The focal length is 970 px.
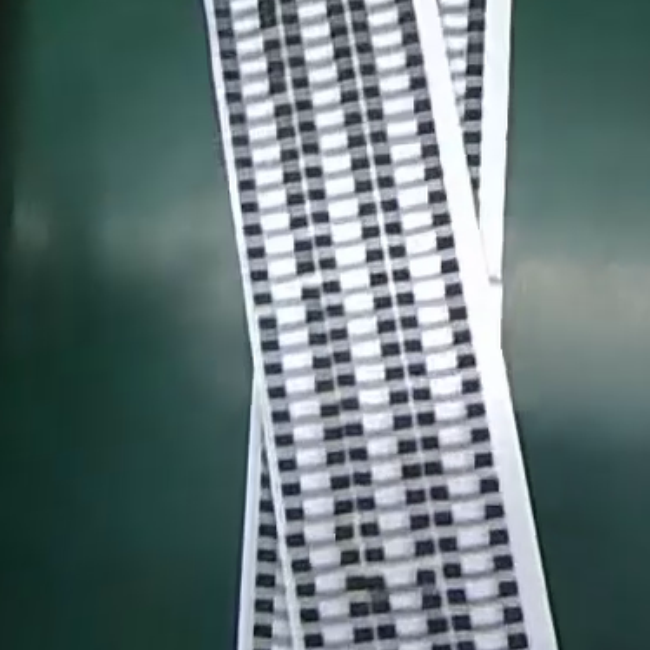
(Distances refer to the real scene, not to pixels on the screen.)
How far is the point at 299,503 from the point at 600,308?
0.337ft

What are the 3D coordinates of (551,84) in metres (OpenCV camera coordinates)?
(0.068, -0.072, 0.280)

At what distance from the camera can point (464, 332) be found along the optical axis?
0.28m

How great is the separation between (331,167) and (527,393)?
0.286ft

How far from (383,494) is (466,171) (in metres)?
0.10

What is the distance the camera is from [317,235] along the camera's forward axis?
0.29m

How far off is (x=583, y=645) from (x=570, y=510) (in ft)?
0.12

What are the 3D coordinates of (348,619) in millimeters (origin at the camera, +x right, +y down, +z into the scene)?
(7, 82, 281)

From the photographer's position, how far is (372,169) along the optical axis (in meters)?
0.28

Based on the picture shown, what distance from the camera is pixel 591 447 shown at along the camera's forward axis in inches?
10.76

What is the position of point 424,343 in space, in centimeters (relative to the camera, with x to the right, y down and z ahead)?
(2.9, 0.5, 28.0)

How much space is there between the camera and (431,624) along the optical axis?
276 millimetres

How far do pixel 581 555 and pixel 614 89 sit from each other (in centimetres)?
13.3

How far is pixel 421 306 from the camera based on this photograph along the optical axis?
0.918 ft

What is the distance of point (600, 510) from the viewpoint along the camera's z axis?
0.893 feet

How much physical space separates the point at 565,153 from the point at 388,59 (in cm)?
6.0

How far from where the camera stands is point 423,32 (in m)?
0.28

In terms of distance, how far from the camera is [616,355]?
27.3 cm
